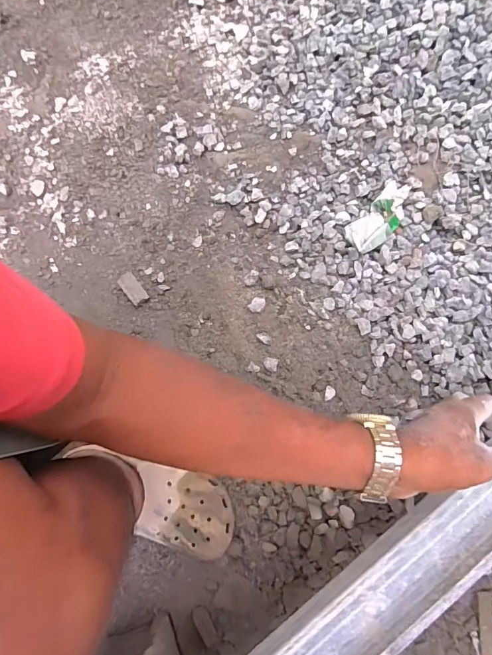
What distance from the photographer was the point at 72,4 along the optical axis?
81.0cm

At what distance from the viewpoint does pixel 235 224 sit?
71.3 cm

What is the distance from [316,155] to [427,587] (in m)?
0.69

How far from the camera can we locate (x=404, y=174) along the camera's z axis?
752 millimetres

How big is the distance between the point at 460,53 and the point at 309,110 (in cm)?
32.9

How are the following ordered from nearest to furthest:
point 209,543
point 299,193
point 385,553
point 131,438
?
point 131,438 < point 385,553 < point 209,543 < point 299,193

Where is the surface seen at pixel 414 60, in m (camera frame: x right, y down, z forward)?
(0.334, -0.524, 0.769)

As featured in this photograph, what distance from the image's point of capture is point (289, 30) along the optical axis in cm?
78.5

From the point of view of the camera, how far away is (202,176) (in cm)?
73.4

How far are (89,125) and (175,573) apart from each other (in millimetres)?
774

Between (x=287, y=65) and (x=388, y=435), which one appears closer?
(x=388, y=435)

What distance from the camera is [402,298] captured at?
0.69m

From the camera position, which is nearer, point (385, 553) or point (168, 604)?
point (385, 553)

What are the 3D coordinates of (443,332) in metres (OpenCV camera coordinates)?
(0.342, 0.009, 0.667)

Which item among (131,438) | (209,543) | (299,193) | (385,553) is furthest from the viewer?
(299,193)

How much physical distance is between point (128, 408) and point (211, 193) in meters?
0.53

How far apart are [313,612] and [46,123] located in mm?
862

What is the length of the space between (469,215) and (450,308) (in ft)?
0.63

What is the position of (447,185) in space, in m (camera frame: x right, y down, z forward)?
(0.387, -0.271, 0.742)

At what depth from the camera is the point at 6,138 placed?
75.1cm

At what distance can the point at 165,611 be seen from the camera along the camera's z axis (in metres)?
0.63

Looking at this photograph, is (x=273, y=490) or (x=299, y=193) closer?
(x=273, y=490)

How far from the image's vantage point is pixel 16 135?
2.461ft
